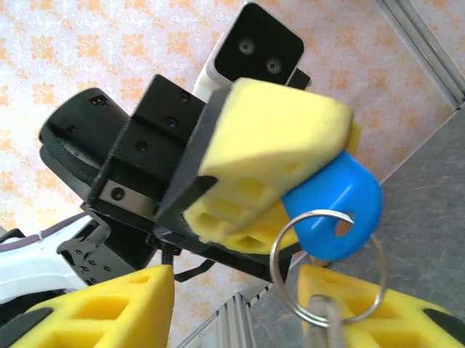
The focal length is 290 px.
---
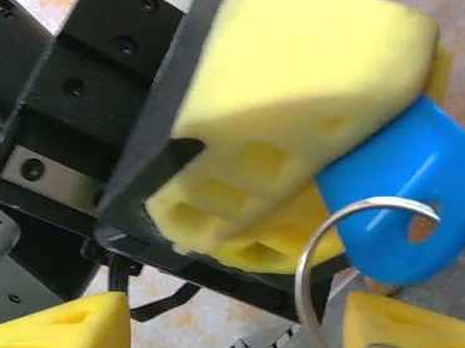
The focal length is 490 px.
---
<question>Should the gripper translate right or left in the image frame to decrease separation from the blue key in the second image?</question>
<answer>right</answer>
